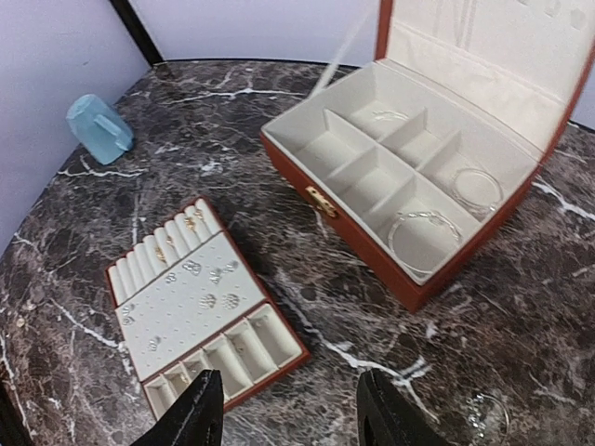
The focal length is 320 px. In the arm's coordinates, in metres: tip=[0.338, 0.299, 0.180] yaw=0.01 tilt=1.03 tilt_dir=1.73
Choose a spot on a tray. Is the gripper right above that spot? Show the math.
Tray: pixel (279, 373)
Going straight down, the gripper lands at: (339, 395)
Gap right in the image ~ -0.045 m
Gap up in the image ~ 0.018 m
Image right, in the arm's axes = (cos(yaw), sin(yaw)) = (cos(0.01), sin(0.01)) = (1.000, 0.010)
Image up, in the arm's axes = (-sin(yaw), cos(yaw)) = (-0.010, 1.000)
Move = gap right * image right + gap up * image up = -0.045 * (1.000, 0.010) + 0.018 * (-0.010, 1.000) = (-0.045, 0.018) m
Goal = tip + move = (0.338, 0.299) + (-0.045, 0.018) = (0.293, 0.317) m
Distance to move = sqrt((-0.045)**2 + 0.018**2) = 0.048 m
Lined up (within 0.02 m)? 0.048 >= 0.02, so no
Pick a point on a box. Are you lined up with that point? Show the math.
Box: pixel (352, 232)
Going straight down, the gripper lands at: (339, 395)
Gap right in the image ~ 0.022 m
Gap up in the image ~ 0.126 m
Image right, in the arm's axes = (cos(yaw), sin(yaw)) = (cos(0.01), sin(0.01)) = (1.000, 0.010)
Image up, in the arm's axes = (-sin(yaw), cos(yaw)) = (-0.010, 1.000)
Move = gap right * image right + gap up * image up = 0.022 * (1.000, 0.010) + 0.126 * (-0.010, 1.000) = (0.021, 0.126) m
Goal = tip + move = (0.338, 0.299) + (0.021, 0.126) = (0.359, 0.425) m
Distance to move = sqrt(0.021**2 + 0.126**2) = 0.128 m
Lined up (within 0.02 m)? 0.128 >= 0.02, so no
